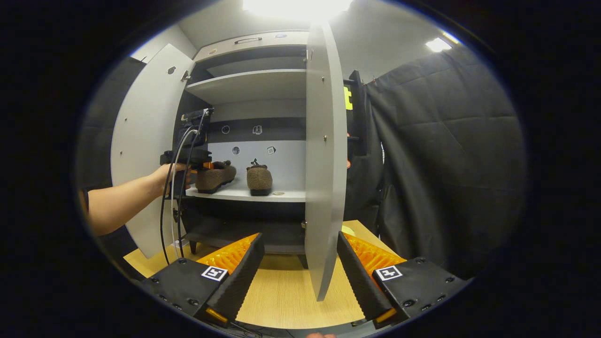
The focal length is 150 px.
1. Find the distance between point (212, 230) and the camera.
46.1cm.
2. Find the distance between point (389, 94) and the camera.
84.1cm.
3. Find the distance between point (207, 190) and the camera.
40.1cm.
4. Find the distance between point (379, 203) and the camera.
101.4cm.
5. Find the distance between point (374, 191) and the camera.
104.0cm.
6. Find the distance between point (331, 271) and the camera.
16.6cm.
